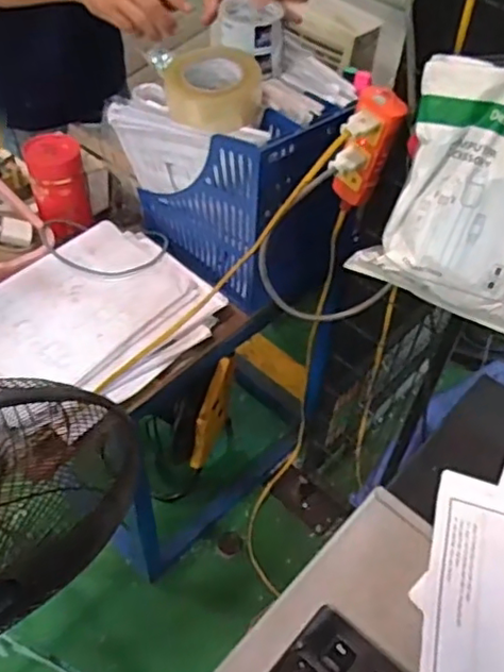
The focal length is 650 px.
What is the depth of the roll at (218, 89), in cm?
89.0
